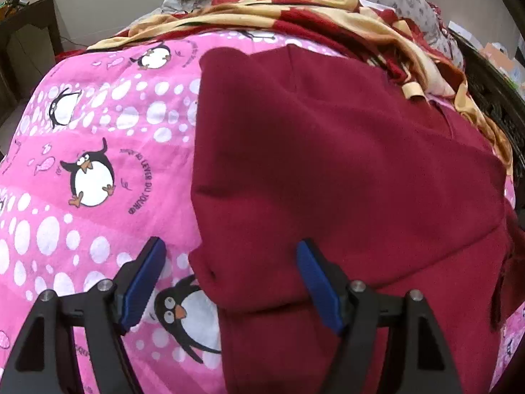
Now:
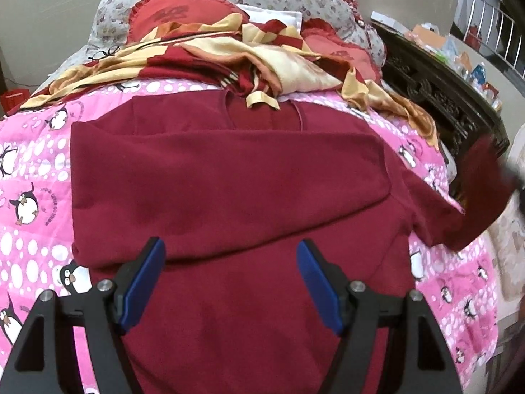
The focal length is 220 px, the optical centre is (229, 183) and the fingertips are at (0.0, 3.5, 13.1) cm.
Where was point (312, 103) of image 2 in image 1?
[451, 110]
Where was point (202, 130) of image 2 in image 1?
[385, 113]
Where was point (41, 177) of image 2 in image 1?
[122, 133]
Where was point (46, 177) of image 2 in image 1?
[131, 133]
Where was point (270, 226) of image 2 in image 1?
[440, 245]
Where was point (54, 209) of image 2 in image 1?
[146, 186]
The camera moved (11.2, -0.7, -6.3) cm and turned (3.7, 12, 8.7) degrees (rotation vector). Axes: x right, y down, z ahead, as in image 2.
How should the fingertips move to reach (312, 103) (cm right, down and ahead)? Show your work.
Match in image 1: (451, 110)
Lens distortion: too large to triangulate
Depth by eye ≈ 28.0 cm
Right of the camera ≈ 11.6 cm
Down from the camera ≈ -11.2 cm
Offset = (right, down, depth) - fingertips = (11.6, -11.2, 28.0) - (0.0, 3.5, 13.1) = (11.6, -14.7, 14.9) cm
Would closing now pinch that exact spot? no
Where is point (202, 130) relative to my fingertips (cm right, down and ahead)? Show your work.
Match in image 1: (385, 113)
Lens distortion: too large to triangulate
Depth by eye ≈ 23.4 cm
Right of the camera = (x - centre x) * depth / focal length = (202 - 229) * 23.4 / 220 = -2.9 cm
Down from the camera = (y - centre y) * depth / focal length = (130 - 183) * 23.4 / 220 = -5.6 cm
Offset = (right, down, depth) - fingertips = (-2.9, -5.6, 23.4) - (0.0, 3.5, 13.1) = (-2.9, -9.1, 10.3) cm
Would closing now pinch that exact spot? no
